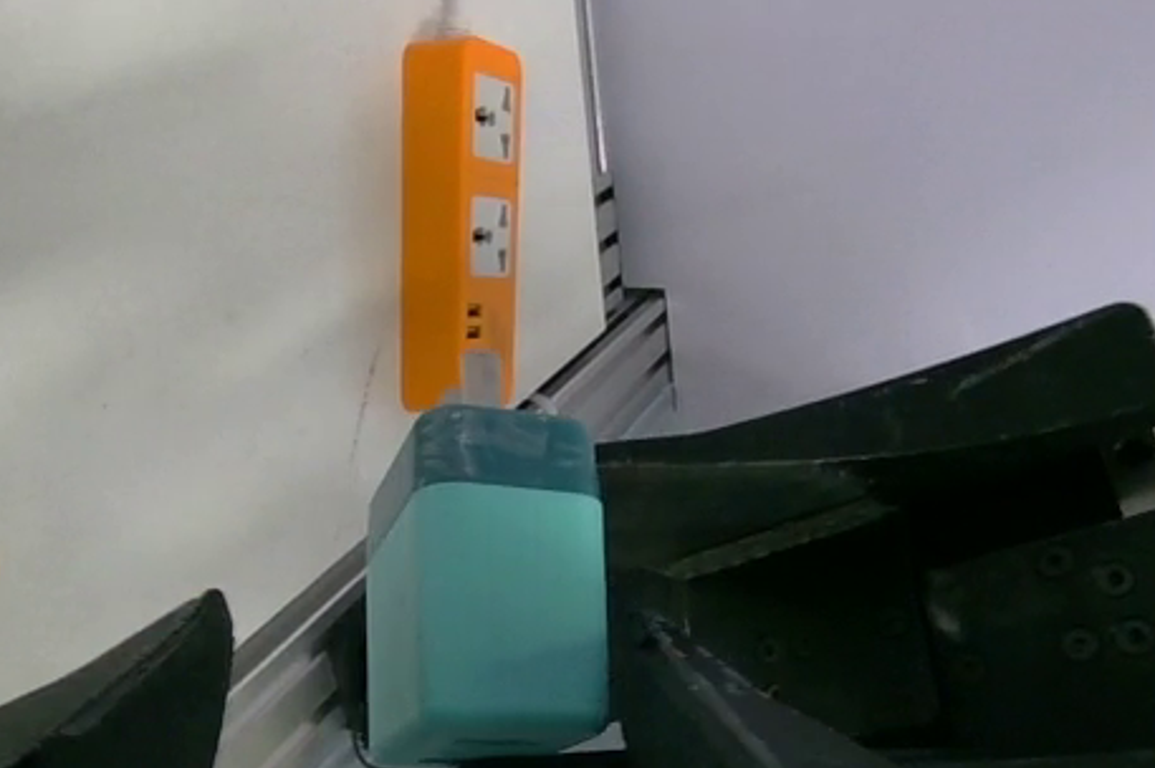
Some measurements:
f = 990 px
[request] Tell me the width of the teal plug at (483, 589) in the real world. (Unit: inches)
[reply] Maybe 1.4 in.
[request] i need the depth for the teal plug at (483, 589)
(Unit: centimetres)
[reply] 12.9 cm or so.
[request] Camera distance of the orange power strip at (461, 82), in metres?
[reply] About 0.406 m from the camera.
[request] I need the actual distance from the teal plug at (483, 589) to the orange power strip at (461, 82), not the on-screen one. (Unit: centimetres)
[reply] They're about 33.3 cm apart.
